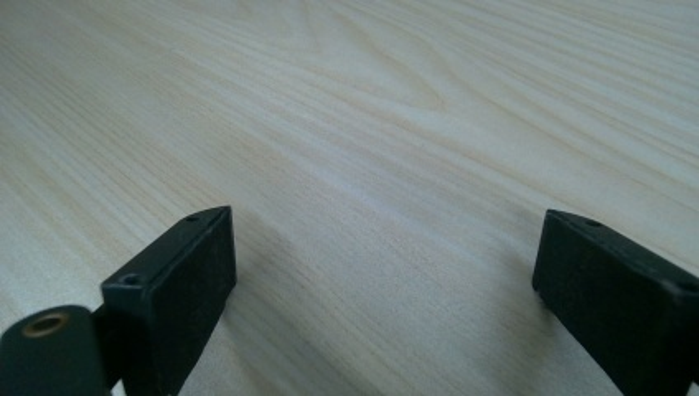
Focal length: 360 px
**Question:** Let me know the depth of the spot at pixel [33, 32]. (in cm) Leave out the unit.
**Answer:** 15.3

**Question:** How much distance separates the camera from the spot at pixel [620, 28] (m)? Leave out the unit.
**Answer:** 0.152

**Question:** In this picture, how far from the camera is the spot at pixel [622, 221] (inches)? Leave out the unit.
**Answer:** 4.4

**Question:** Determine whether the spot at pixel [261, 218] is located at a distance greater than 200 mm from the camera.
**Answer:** No.

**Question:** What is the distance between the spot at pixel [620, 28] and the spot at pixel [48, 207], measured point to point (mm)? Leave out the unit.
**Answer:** 228

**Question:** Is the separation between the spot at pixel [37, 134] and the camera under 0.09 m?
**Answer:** No.

